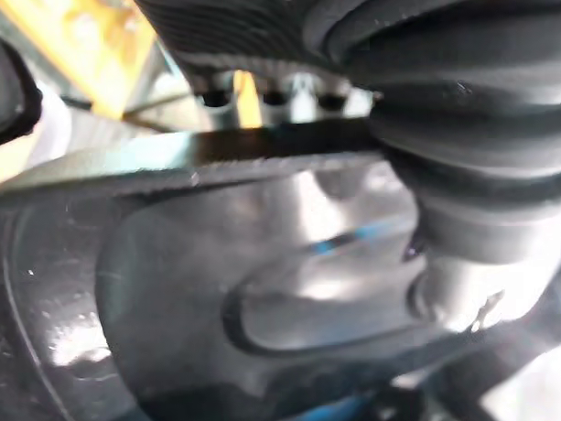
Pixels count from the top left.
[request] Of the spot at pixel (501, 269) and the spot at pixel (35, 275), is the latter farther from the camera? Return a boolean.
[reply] true
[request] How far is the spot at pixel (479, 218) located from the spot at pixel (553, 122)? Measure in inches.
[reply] about 0.9 in
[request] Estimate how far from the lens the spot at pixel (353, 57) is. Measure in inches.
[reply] about 2.5 in
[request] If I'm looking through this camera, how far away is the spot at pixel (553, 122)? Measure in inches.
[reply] about 2.2 in
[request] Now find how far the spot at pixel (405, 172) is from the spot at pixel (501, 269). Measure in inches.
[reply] about 1.4 in
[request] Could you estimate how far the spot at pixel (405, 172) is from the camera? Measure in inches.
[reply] about 2.8 in
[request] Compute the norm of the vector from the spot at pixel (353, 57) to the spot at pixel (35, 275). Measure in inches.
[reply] about 6.1 in
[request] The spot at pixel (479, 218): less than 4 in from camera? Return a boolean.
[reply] true
